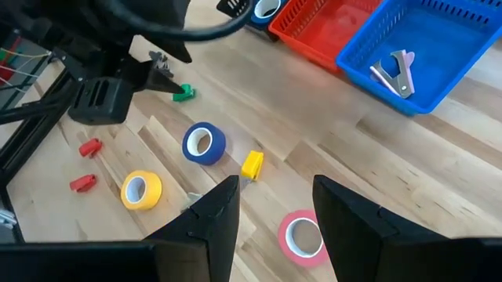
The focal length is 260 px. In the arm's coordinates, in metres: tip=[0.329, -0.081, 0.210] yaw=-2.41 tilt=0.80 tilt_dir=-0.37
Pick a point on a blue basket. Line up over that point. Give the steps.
Blue basket: at (447, 30)
Where the gripper would land: (345, 213)
Error right in the picture ≈ 0.144 m
Error up in the picture ≈ 0.210 m
Picture right, in the arm's axes = (cos(yaw), sin(yaw)) = (cos(-2.41), sin(-2.41)) = (-0.744, -0.668)
Picture up, in the arm's axes = (-sin(yaw), cos(yaw)) = (0.668, -0.744)
Move = error right × picture right + error up × picture up = 0.144 × (-0.744, -0.668) + 0.210 × (0.668, -0.744) = (0.033, -0.252) m
Goal = tip + move = (0.329, -0.081) + (0.033, -0.252) = (0.362, -0.333) m
Distance to move = √(0.033² + (-0.252)²) = 0.254 m
Lined up already (within 0.02 m)? 0.254 ≥ 0.02, so no
